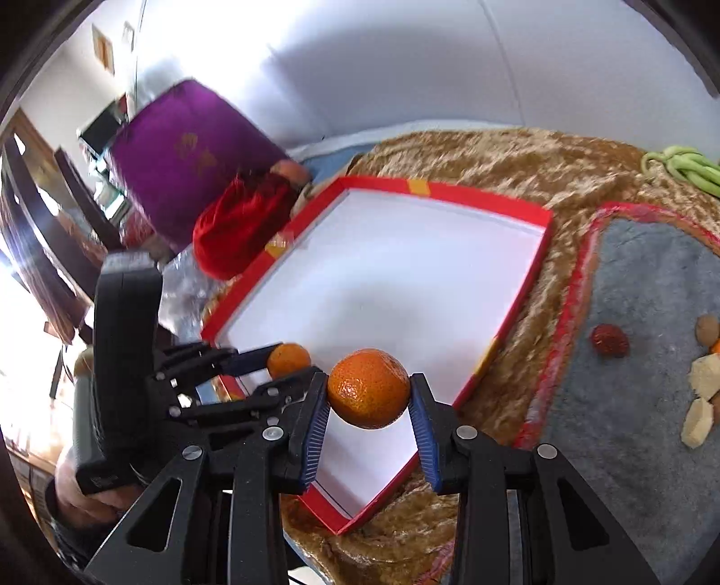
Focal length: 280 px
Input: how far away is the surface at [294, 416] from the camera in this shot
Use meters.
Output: 0.092
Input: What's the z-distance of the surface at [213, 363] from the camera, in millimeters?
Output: 180
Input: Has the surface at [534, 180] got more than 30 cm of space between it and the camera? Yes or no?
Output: No
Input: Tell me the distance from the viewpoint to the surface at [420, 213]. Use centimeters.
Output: 26.2
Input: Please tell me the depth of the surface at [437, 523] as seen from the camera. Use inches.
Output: 4.8
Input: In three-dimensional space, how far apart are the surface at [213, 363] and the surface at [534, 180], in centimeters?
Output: 32.2
